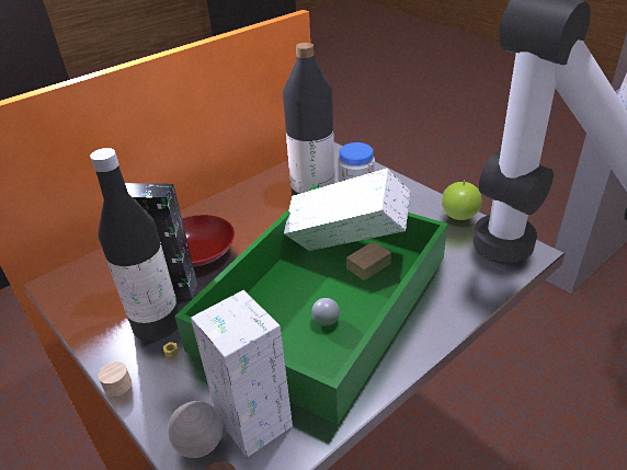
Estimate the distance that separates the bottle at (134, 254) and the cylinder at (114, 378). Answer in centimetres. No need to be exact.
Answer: Approximately 17 cm.
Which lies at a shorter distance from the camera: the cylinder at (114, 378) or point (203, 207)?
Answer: I'd say the cylinder at (114, 378).
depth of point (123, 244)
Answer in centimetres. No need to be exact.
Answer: Depth: 75 cm.
